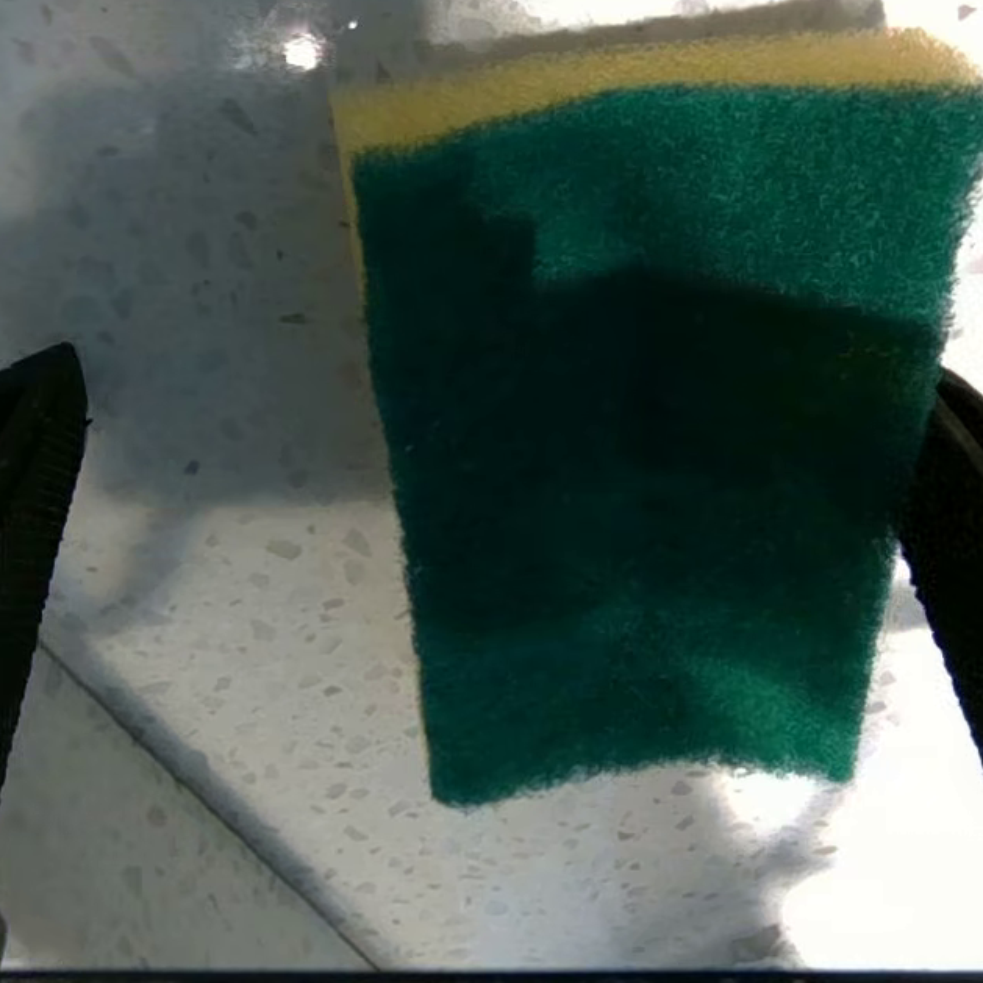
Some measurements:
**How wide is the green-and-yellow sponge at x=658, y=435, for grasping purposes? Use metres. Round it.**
about 0.06 metres

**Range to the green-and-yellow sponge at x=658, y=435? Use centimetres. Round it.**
about 11 centimetres

